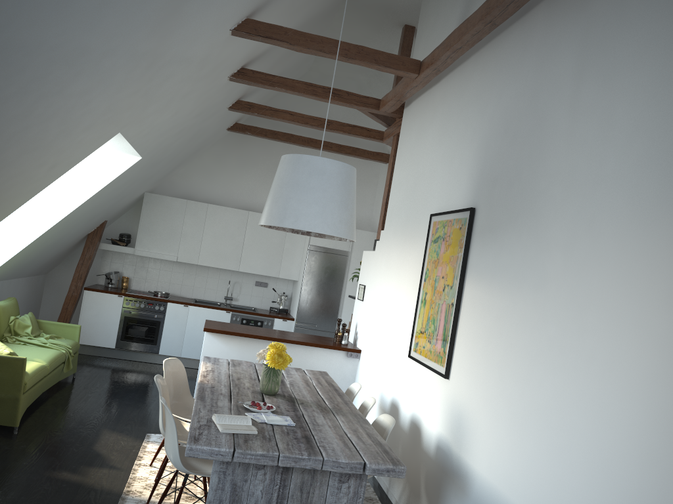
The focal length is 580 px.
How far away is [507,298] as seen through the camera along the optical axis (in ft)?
11.0

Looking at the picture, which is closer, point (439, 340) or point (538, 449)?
point (538, 449)

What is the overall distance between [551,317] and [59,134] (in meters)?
3.41

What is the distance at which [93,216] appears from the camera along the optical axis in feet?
23.9

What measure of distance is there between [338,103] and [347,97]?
0.12 meters

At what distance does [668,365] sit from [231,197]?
24.9 feet

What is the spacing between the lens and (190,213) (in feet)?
27.8

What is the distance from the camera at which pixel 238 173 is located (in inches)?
356

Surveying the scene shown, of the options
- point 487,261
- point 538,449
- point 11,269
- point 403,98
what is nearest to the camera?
point 538,449

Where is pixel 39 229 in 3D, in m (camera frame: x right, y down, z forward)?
(-3.17, -0.24, 6.21)

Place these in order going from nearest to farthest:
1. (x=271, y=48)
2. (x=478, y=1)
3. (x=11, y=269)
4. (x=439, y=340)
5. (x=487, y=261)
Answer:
(x=487, y=261), (x=439, y=340), (x=478, y=1), (x=271, y=48), (x=11, y=269)

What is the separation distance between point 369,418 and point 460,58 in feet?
11.0

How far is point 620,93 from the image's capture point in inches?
104

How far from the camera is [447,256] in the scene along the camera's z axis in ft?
14.0

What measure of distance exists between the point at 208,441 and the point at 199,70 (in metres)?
3.38

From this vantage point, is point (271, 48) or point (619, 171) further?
point (271, 48)

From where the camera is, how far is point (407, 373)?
15.6ft

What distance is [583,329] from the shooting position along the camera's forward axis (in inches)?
103

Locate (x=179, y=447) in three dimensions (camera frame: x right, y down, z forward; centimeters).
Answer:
(-100, 125, 372)

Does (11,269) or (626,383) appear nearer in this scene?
(626,383)

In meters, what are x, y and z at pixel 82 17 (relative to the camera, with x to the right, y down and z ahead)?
(-1.26, -1.17, 2.90)

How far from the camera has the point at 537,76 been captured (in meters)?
3.45

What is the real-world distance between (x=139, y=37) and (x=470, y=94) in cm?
240
